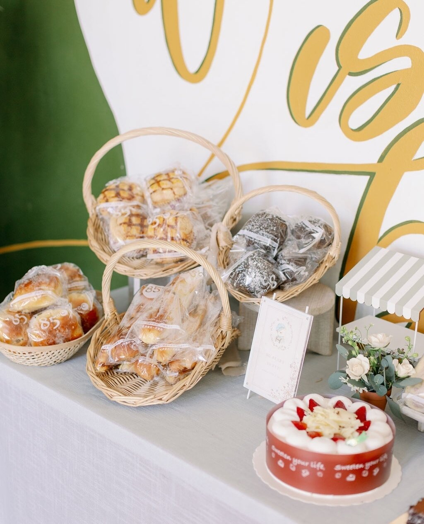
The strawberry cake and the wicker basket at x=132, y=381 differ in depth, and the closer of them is the strawberry cake.
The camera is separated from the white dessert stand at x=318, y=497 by 137 centimeters.
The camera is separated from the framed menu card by 160 centimeters.
